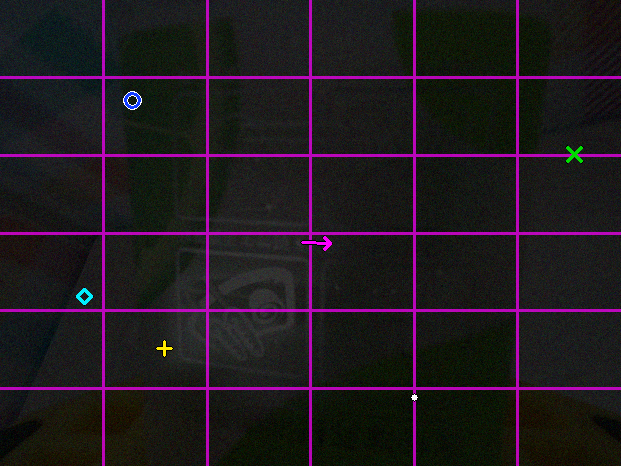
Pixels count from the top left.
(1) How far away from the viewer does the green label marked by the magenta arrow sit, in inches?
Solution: I'd say 2.2 inches.
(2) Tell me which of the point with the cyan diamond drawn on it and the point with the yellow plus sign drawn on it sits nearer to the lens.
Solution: The point with the yellow plus sign drawn on it is nearer.
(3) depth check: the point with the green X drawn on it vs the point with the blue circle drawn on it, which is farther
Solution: The point with the green X drawn on it, I'd say.
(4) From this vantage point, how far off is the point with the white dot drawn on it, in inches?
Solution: 2.1 inches or so.
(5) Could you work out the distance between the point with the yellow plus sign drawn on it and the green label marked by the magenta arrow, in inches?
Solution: Best guess: 1.2 inches.
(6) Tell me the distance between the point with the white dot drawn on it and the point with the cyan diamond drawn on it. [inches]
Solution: It's about 33.7 inches.
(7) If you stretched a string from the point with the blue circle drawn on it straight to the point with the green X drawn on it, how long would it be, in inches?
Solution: Around 17.6 inches.
